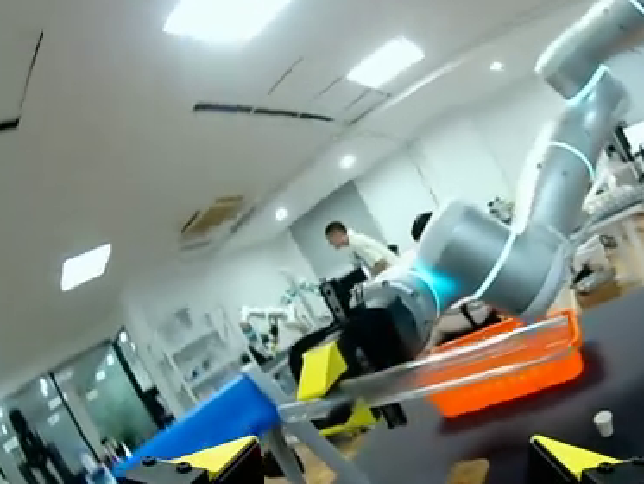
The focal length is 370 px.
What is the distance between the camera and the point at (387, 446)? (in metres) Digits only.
0.58
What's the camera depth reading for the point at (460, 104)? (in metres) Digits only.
4.78
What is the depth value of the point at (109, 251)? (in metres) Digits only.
3.43
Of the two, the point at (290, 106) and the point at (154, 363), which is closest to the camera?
point at (290, 106)
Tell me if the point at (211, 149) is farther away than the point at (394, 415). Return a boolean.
true
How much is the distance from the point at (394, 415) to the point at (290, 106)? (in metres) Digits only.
3.19
